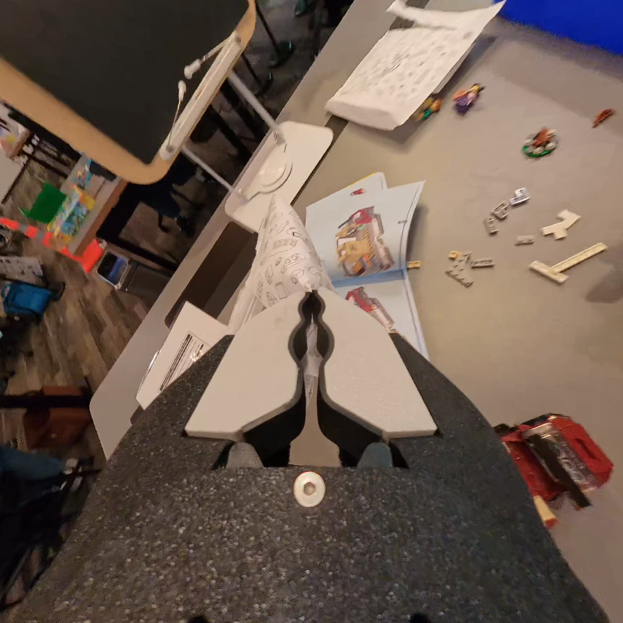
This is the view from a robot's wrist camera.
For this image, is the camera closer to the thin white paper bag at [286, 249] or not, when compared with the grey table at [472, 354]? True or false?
true
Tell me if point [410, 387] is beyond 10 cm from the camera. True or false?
false
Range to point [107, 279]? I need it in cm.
Depth: 180.4 cm.
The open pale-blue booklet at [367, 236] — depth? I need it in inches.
Somewhere near 13.2 in.
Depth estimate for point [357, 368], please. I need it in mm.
I'd estimate 81 mm.
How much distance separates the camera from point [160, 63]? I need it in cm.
It's about 36.4 cm away.
